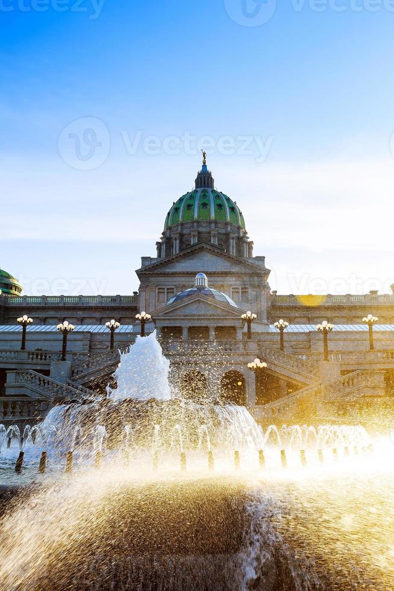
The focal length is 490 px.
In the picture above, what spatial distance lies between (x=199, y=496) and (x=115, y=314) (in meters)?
65.4

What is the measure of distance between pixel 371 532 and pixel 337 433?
14.7 meters

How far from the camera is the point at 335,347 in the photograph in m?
51.6

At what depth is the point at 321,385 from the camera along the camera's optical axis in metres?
31.6

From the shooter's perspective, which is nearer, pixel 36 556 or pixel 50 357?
pixel 36 556

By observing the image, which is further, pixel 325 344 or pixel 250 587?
pixel 325 344

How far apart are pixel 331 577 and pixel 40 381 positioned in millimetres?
26599

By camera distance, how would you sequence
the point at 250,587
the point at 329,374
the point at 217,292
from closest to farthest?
the point at 250,587 → the point at 329,374 → the point at 217,292

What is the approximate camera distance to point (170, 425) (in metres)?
22.4

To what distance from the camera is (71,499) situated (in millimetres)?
14344

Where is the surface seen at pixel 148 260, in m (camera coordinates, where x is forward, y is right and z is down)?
(72.38, -7.21, -5.24)

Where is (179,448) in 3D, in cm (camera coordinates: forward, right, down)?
(2095, -74, 660)

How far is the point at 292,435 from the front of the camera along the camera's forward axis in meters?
26.2

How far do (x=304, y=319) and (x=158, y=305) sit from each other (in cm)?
2345

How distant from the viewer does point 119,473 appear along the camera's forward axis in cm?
1752

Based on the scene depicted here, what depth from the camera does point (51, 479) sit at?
1670 cm

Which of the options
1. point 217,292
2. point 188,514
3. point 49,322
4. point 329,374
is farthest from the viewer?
point 49,322

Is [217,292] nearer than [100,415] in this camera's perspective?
No

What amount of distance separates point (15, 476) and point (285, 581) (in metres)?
11.0

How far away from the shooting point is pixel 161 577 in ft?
32.2

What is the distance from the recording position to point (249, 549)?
36.2 ft

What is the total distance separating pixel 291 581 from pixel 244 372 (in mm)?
30949

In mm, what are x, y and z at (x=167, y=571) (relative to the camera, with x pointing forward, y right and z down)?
(10039, -615, 5682)
